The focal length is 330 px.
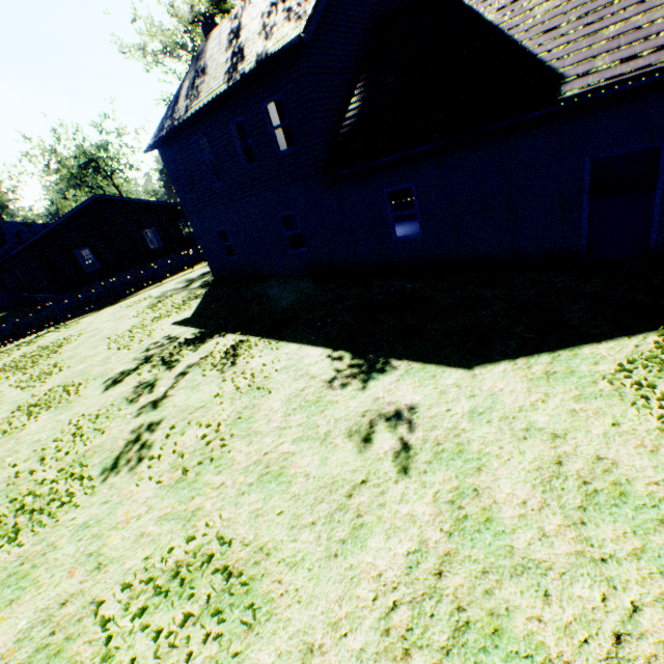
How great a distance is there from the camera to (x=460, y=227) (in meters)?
9.23

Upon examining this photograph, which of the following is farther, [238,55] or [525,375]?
[238,55]

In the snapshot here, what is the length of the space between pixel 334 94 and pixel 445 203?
5454 mm

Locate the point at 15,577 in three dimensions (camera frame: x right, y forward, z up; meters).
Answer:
(-4.01, 4.20, -3.10)

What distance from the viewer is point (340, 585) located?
310 centimetres

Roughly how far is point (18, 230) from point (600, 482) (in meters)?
64.0

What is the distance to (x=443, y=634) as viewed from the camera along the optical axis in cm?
259

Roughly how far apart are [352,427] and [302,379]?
1919mm

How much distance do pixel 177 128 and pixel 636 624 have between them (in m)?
17.9

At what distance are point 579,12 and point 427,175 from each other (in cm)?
418

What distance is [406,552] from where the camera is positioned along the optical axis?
10.5ft

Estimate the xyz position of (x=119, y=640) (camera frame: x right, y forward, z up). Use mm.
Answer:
(-2043, 3197, -2972)

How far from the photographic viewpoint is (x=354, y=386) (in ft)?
19.3

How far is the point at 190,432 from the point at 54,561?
90.9 inches

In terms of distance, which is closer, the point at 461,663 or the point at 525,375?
the point at 461,663

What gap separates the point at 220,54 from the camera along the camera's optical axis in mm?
14164

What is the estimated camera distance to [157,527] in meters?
4.29

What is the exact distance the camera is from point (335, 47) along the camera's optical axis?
1070 cm

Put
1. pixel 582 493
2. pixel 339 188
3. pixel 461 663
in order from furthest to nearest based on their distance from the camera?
1. pixel 339 188
2. pixel 582 493
3. pixel 461 663

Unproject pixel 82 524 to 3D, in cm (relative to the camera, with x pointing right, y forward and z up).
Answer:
(-353, 470, -272)

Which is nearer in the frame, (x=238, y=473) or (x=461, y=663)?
(x=461, y=663)

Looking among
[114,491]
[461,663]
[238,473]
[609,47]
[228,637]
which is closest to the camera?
[461,663]

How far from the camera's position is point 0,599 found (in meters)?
3.97
